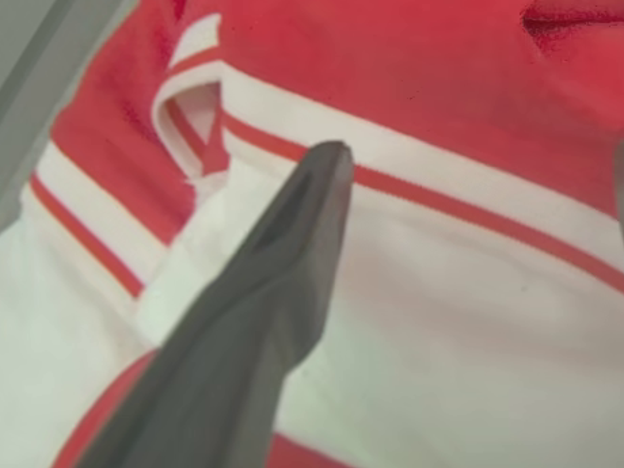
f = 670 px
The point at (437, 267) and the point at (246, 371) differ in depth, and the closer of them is the point at (246, 371).
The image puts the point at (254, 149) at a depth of 15.7 cm.
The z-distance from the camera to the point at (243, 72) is 16.0 cm.
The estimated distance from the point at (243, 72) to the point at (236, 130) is 1.4 cm.
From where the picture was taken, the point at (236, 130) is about 15.9 cm away.
